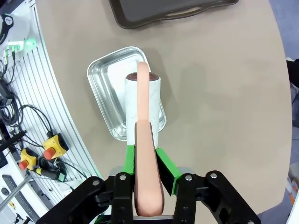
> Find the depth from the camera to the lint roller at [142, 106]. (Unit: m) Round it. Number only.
0.17
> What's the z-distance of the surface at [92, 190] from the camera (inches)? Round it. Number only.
4
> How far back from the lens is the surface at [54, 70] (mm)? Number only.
390
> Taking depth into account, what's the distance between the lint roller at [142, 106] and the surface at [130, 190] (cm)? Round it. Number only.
9
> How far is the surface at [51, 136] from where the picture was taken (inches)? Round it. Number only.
23
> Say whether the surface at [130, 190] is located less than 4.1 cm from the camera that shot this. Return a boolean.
false
